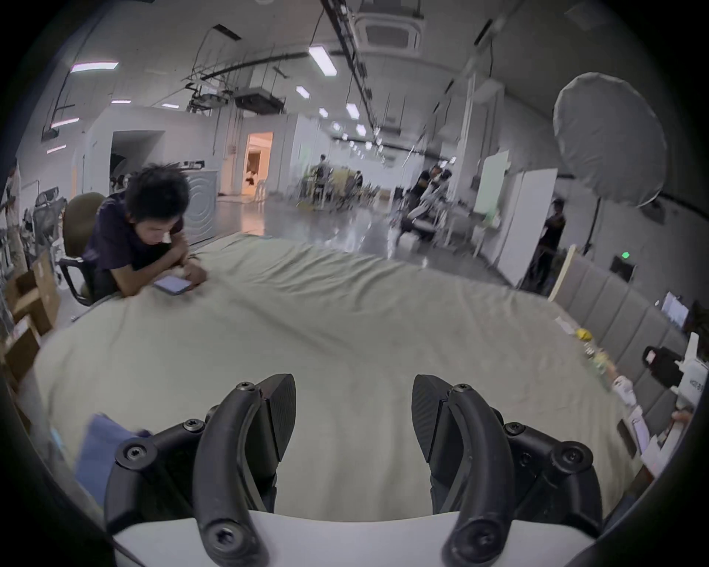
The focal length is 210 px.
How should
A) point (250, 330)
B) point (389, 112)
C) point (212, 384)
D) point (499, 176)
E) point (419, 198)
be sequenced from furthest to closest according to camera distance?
1. point (389, 112)
2. point (419, 198)
3. point (499, 176)
4. point (250, 330)
5. point (212, 384)

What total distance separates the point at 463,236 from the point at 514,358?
5069mm

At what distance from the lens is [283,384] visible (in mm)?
94

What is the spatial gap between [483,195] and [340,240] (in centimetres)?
313.5

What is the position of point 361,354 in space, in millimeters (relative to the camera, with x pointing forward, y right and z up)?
(424, 14, -147)

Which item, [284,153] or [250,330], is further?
[284,153]

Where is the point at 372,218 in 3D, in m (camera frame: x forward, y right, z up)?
(5.113, 0.449, 1.655)

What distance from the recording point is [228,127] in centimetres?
475.8

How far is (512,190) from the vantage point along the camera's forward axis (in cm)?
281.7

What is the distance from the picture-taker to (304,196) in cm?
617.3

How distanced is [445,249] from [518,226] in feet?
4.70

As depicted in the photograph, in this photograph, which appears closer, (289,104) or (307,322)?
(307,322)

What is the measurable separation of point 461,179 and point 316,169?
13.132 feet

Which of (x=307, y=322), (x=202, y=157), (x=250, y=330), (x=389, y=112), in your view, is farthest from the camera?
(x=389, y=112)

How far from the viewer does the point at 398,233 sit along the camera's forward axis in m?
4.09

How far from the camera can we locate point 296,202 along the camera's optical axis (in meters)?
5.76

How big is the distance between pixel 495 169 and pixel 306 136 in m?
5.93

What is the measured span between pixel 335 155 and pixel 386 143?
1.83m

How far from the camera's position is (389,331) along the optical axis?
1.671 feet

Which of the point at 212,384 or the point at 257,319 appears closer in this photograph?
the point at 212,384

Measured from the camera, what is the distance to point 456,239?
184.88 inches

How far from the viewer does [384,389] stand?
1.157 feet

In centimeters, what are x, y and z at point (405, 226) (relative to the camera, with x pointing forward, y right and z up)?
(386.5, 96.5, 111.3)
